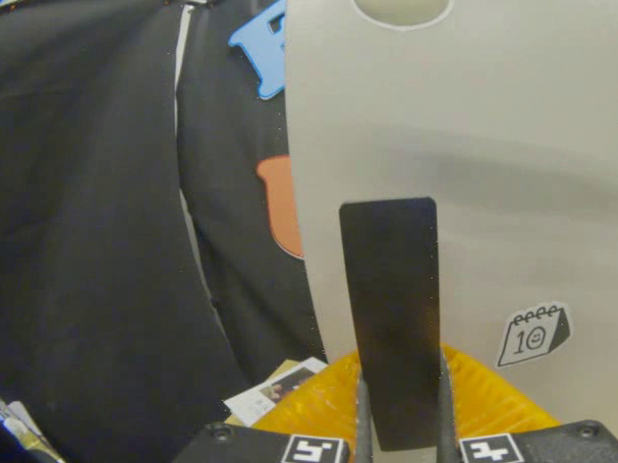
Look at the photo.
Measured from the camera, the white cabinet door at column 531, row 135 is 11.7 centimeters away.
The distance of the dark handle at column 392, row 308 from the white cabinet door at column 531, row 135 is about 10.5 centimeters.
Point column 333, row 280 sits 15.1 centimeters from the camera.
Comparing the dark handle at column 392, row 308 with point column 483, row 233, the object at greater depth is point column 483, row 233.
